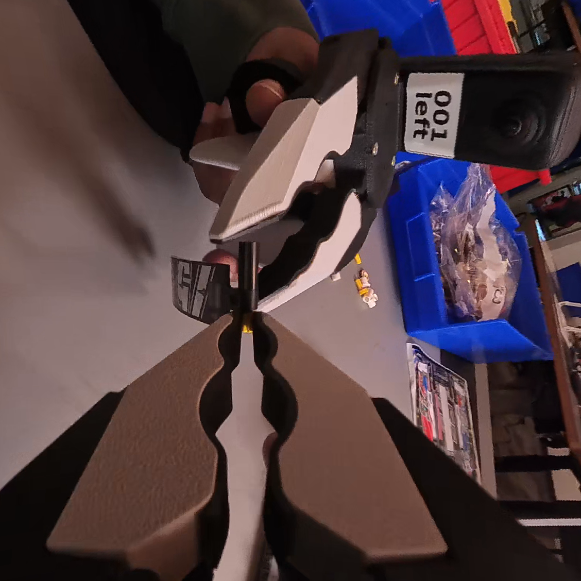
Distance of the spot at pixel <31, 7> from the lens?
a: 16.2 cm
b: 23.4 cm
b
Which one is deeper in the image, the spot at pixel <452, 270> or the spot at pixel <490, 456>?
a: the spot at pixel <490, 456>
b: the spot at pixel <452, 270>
a
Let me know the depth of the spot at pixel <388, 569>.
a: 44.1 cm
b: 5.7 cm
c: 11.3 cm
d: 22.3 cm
b
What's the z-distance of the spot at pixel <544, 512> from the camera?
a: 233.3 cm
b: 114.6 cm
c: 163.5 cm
c
